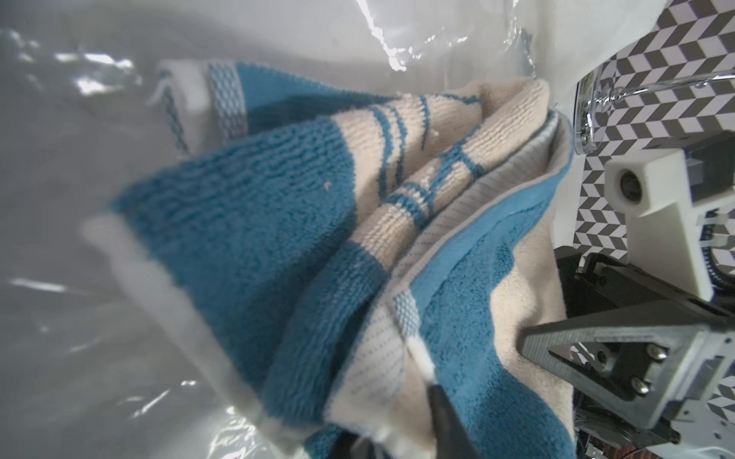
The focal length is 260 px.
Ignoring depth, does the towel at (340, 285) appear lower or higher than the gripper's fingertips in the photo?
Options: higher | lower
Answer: higher
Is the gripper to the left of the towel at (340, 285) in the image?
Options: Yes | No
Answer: No
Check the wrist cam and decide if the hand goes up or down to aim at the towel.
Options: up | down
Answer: up
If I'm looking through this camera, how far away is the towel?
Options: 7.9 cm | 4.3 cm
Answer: 7.9 cm
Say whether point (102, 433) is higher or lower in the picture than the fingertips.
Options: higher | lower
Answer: lower
